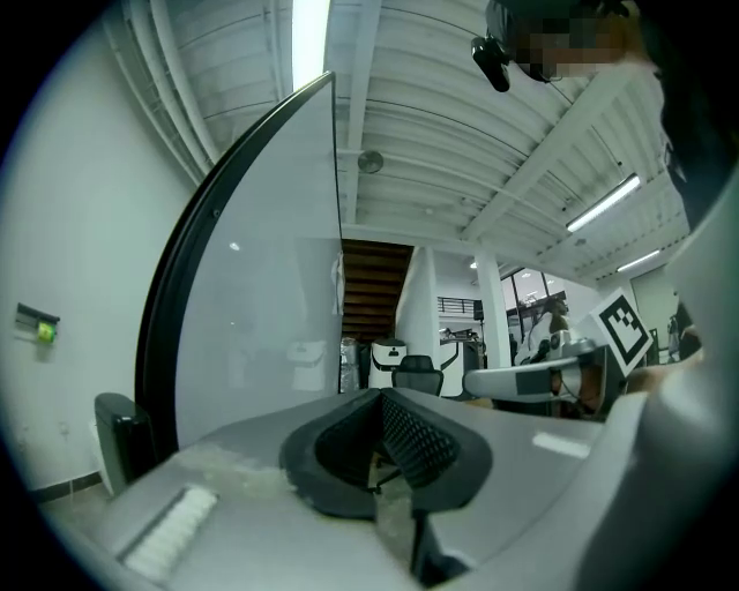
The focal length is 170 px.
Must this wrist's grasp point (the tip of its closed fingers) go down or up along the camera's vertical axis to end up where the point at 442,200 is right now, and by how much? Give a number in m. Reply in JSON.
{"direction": "up", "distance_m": 1.198}

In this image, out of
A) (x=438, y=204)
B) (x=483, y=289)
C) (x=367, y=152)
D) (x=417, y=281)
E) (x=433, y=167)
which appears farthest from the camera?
(x=417, y=281)

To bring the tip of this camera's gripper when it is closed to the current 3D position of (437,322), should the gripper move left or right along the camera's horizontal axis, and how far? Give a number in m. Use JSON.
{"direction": "right", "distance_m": 0.792}

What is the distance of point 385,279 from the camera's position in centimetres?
289.8

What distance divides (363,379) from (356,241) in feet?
7.035

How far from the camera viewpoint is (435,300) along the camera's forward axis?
85.22 inches

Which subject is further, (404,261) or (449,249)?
(404,261)

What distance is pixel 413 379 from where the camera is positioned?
5.186ft

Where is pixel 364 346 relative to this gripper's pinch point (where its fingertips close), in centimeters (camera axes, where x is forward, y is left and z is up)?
(301.9, 16.0, -85.9)

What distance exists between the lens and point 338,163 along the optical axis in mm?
1426

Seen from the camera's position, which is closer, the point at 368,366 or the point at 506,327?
the point at 506,327

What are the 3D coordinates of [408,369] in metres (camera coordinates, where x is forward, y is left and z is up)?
(1.642, -0.354, -0.724)

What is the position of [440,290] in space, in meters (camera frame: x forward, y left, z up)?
(6.747, -2.733, 0.286)

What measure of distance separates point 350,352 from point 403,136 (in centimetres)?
266.4

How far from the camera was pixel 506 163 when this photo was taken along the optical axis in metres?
1.213

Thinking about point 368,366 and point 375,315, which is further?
point 375,315

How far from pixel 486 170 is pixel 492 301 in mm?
1576

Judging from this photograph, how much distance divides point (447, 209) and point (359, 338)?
2768 millimetres

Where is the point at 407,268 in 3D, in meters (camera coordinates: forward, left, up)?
(2.758, -0.556, 0.470)

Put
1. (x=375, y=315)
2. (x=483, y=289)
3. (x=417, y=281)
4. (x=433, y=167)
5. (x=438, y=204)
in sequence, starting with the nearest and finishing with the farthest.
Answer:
(x=433, y=167) → (x=438, y=204) → (x=483, y=289) → (x=417, y=281) → (x=375, y=315)

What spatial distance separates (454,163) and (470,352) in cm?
232.9

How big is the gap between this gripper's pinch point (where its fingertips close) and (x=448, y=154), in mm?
1951

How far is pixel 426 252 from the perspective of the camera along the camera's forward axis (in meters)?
2.370

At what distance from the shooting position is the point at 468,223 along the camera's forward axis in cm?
213.3

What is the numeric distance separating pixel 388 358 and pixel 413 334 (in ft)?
1.744

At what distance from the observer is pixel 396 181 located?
163.1 centimetres

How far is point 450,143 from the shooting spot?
46.09 inches
